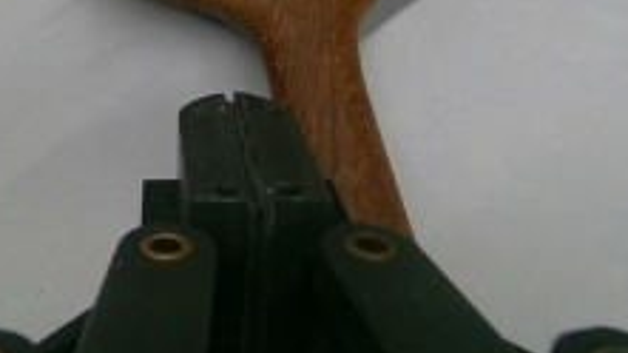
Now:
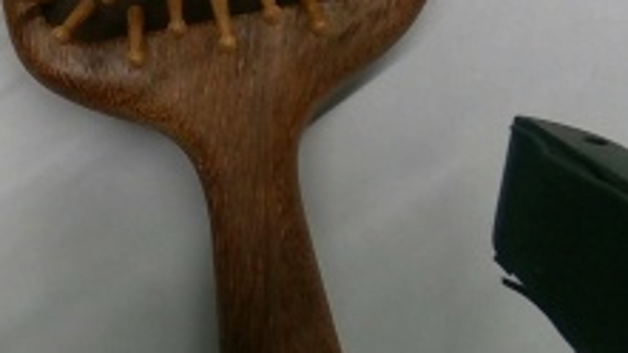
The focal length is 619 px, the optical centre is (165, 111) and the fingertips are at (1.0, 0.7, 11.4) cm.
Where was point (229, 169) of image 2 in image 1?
[294, 36]
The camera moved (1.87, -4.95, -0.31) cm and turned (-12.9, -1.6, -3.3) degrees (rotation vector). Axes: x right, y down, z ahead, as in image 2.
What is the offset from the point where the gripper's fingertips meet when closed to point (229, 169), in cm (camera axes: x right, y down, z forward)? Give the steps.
In image 1: (294, 36)
Lens distortion: small
With the camera's turn undone = (294, 36) rotated by (12.9, 1.6, 3.3) degrees = (328, -104)
Disparity in y = -104 - 169 = -273 px
Pixels from centre = -104 - 111 = -215 px
Depth = (focal length * move down - pixels from centre * move ahead) / disparity = (619 * (-4.95) - (-215) * (-0.31)) / (-273) = (-3064.05 - 66.65) / (-273) = -3130.7 / (-273) = 11.5 cm
Right of the camera = (x - centre x) * depth / focal length = (229 - 165) * 11.5 / 619 = 1.2 cm
Down from the camera = (y - centre y) * depth / focal length = (169 - 111) * 11.5 / 619 = 1.1 cm
From the fingertips = (right, down, depth) - fingertips = (1.2, 1.1, 11.5) - (1.0, 0.7, 11.4) = (0.2, 0.4, 0.1) cm
Between the fingers? yes
